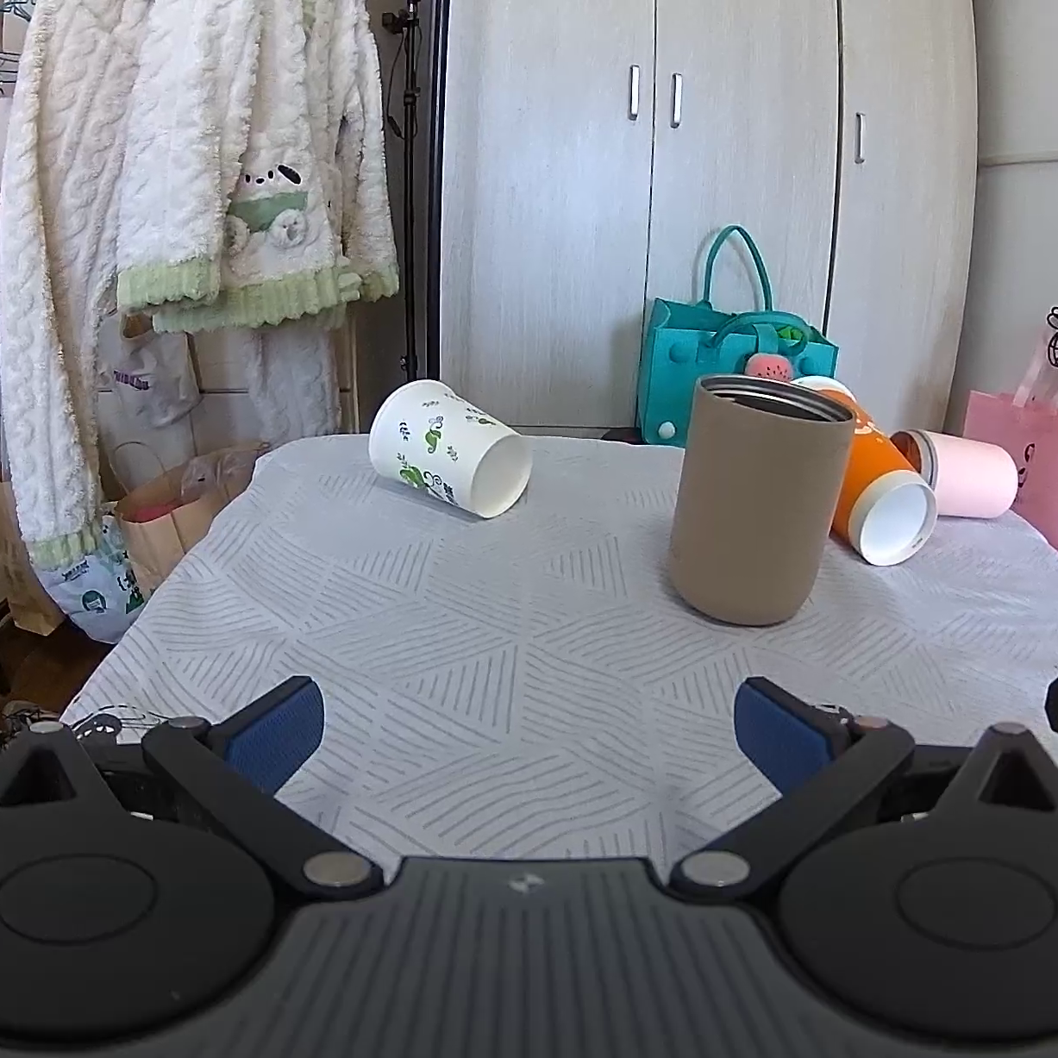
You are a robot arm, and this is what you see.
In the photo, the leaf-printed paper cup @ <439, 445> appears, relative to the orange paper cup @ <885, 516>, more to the left.
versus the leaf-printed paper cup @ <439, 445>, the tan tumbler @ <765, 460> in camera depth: closer
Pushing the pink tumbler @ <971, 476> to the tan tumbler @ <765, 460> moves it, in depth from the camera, closer
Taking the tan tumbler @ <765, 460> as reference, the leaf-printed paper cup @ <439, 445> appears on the left side in the photo.
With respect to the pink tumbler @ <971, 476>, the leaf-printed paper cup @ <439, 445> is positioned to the left in the frame.
